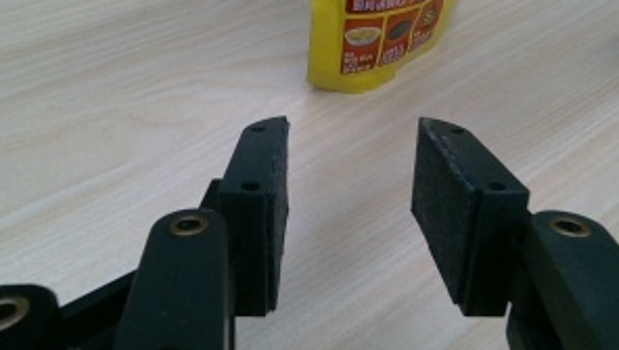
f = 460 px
Query: Find out if pixel (337,338) is farther than 20 centimetres from the camera
Answer yes or no.
Result: No
Query: Give the depth of pixel (38,30) relative to the camera. I need it in centimetres. Tell me briefly.
Result: 23 centimetres or so.
Query: Let me know the depth of pixel (268,317). I need it in centimetres. Answer in a sentence.
Result: That's 15 centimetres.
Query: From this vantage point, how far off is pixel (149,216)? I need it in centimetres. Answer in a sentence.
Result: I'd say 17 centimetres.
Query: What's the depth of pixel (300,72) in this frame? I need it in centimetres. Answer in a sentence.
Result: It's 22 centimetres away.
Query: What depth would a depth sensor at the camera report for pixel (61,135)? I need it in centimetres. Tell me briefly.
Result: 19 centimetres.
